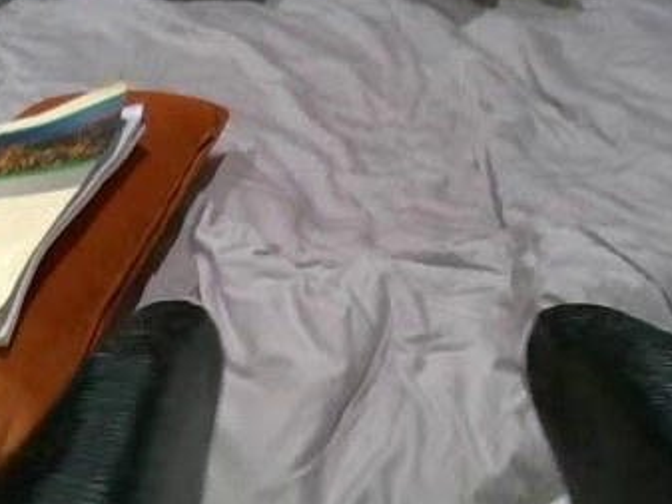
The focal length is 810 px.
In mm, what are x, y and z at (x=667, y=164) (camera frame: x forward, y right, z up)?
(725, 293, 77)

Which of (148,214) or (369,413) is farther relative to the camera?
(148,214)

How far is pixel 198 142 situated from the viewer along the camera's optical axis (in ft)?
2.552

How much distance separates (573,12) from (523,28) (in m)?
0.075

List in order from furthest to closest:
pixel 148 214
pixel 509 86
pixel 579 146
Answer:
pixel 509 86
pixel 579 146
pixel 148 214

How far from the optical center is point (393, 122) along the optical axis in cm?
90.2

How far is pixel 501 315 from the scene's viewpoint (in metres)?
0.550

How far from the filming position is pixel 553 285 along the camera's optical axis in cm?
51.3

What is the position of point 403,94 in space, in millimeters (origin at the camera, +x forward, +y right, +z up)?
(954, 78, 182)

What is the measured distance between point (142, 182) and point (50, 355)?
0.209m

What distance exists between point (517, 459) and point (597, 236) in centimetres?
18.8

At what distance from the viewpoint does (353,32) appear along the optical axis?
3.667 ft

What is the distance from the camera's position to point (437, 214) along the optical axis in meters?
0.729

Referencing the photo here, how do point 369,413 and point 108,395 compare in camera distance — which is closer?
point 108,395

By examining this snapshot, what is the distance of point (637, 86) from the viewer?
0.863m

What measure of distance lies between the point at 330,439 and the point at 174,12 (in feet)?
2.994

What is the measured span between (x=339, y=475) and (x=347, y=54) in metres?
0.716

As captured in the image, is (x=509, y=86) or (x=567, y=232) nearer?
(x=567, y=232)

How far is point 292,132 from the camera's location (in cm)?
90.0

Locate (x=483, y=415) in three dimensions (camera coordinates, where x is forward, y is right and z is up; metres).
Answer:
(0.476, 0.086, -0.096)

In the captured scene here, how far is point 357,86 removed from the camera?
3.229 feet

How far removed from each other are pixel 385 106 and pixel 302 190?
201 mm

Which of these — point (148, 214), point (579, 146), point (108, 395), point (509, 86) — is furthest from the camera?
point (509, 86)
